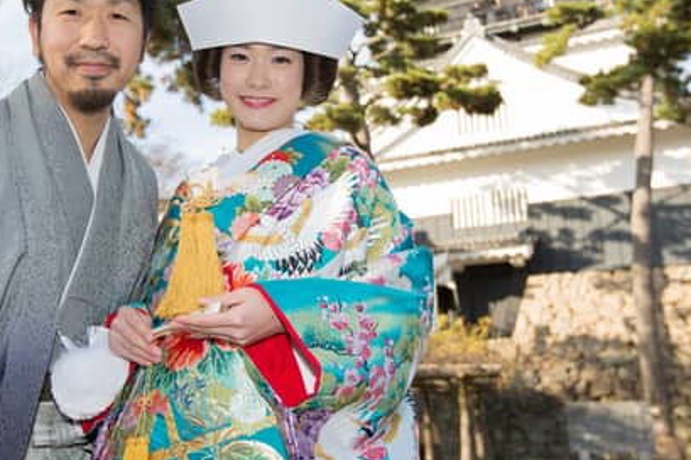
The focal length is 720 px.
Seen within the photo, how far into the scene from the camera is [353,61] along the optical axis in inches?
446

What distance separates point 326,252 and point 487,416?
47.4 feet

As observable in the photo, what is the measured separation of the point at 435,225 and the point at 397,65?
7484 mm

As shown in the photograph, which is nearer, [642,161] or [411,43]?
[411,43]

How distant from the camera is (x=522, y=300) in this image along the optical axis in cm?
1679

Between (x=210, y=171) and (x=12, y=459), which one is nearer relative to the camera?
(x=12, y=459)

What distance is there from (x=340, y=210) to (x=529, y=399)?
14191 mm

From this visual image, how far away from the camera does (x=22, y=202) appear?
1.82 m

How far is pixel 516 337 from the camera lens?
1620cm

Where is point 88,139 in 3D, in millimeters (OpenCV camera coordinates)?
(-788, -276, 2140)

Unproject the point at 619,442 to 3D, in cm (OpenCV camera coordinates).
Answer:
(499, 387, 1416)

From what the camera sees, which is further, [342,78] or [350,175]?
[342,78]

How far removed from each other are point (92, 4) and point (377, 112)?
370 inches

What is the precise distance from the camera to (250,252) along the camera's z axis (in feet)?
6.21

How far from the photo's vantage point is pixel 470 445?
13.2 m

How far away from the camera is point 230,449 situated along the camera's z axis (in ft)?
5.50

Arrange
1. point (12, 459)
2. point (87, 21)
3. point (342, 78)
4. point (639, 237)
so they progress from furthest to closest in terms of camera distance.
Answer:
point (639, 237) → point (342, 78) → point (87, 21) → point (12, 459)

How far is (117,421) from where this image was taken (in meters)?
1.85

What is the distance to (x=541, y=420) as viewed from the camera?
15.1 meters

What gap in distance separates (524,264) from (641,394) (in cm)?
364

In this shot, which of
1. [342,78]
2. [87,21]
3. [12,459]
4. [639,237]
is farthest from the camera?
[639,237]

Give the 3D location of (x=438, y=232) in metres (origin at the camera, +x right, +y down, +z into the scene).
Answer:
(2.25, 0.04, 18.07)

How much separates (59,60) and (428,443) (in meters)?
12.5
